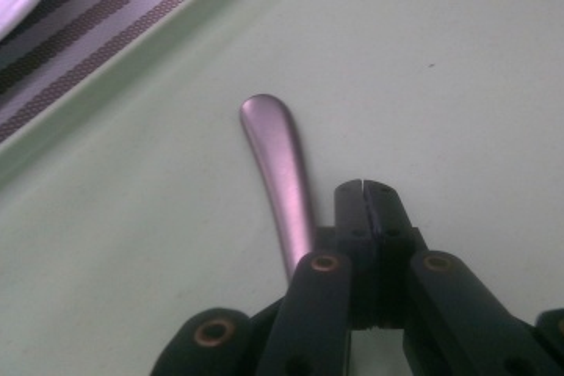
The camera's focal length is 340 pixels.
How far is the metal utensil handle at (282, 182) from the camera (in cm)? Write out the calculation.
Physical size ≈ 1.5 cm
Edge pixels: (265, 188), (306, 176)
Apparent size = sqrt((306 - 265)^2 + (188 - 176)^2) = 43 px
Depth = focal length * physical size / apparent size = 340 * 1.5 / 43 = 11.9 cm
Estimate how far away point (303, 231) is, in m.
0.112
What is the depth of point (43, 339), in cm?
10.1
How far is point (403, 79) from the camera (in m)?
0.141
